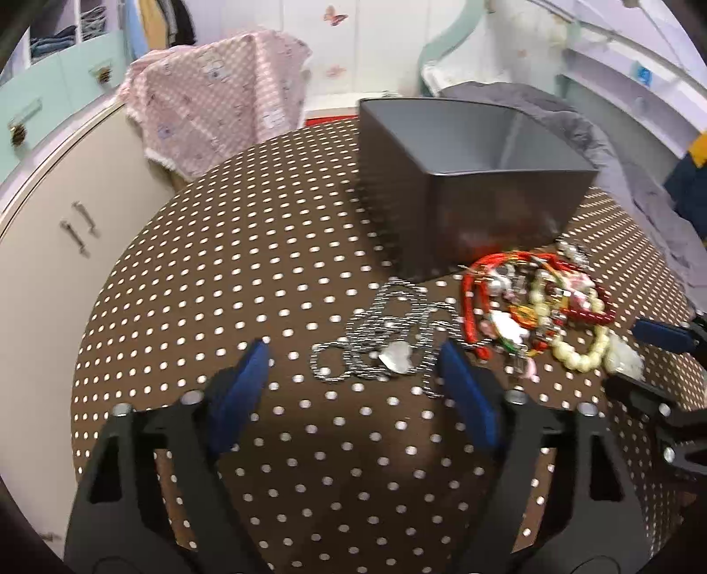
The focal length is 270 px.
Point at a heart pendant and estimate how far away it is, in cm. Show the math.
Pixel: (397, 353)
Edge pixels: (388, 344), (409, 369)
Apparent size = √((409 − 388)² + (369 − 344)²) = 33 px
True size ≈ 1.5 cm
Distance = focal length × true size / apparent size = 270 × 1.5 / 33 = 12.3 cm
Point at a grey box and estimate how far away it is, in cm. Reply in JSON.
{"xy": [468, 176], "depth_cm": 9.2}
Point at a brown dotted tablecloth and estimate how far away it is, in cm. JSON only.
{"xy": [264, 247], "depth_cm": 15.7}
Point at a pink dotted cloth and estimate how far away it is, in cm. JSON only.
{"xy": [212, 102], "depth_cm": 63.9}
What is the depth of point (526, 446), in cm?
4.9
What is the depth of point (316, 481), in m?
0.084
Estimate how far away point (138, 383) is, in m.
0.100
